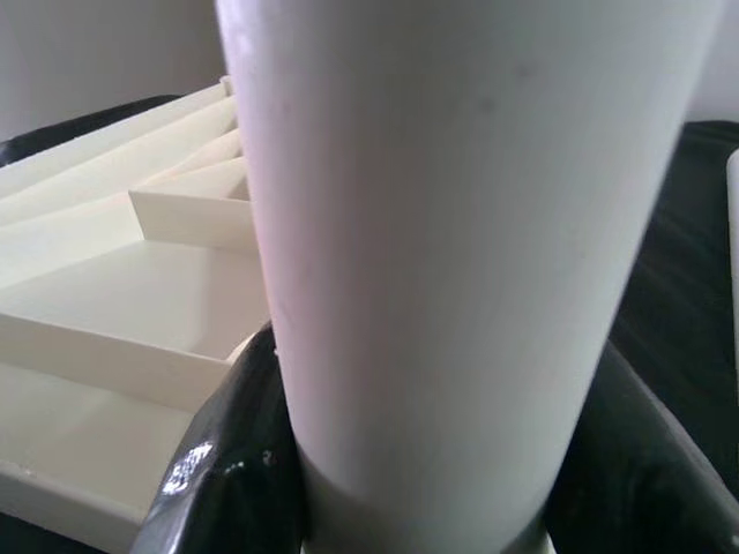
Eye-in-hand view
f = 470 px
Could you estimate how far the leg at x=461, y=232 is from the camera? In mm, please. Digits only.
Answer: 49
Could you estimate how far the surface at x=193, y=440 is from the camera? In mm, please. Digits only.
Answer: 60
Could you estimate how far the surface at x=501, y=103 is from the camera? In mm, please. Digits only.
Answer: 43
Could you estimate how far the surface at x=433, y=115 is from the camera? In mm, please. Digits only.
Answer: 44
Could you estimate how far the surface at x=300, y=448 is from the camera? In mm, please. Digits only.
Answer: 61
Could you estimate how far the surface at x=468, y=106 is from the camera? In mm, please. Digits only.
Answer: 43
